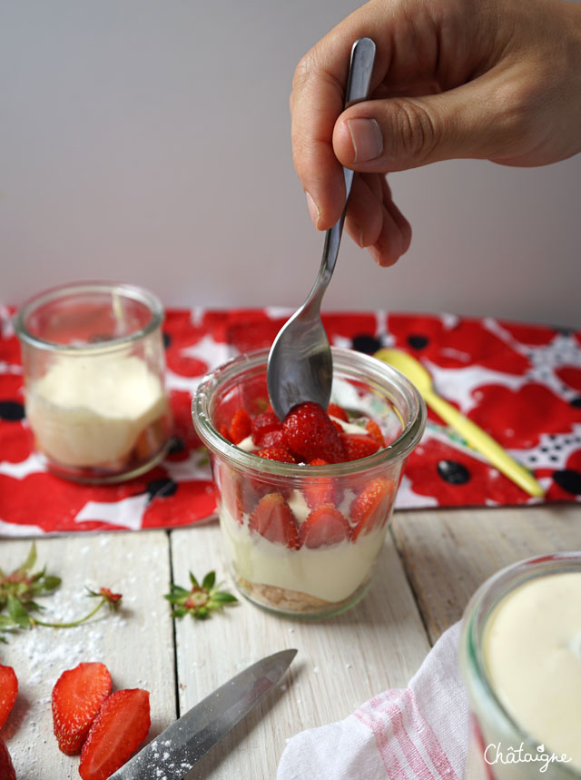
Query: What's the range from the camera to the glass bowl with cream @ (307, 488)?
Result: 381 millimetres.
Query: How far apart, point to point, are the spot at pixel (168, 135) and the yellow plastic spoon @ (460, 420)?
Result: 191 millimetres.
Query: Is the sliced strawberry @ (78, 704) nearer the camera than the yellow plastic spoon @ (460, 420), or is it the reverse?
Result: The sliced strawberry.
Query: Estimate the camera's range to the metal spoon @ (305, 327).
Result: 421 millimetres.
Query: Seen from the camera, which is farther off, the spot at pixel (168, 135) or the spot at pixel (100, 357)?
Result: The spot at pixel (168, 135).
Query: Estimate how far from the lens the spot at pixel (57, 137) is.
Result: 547 millimetres.
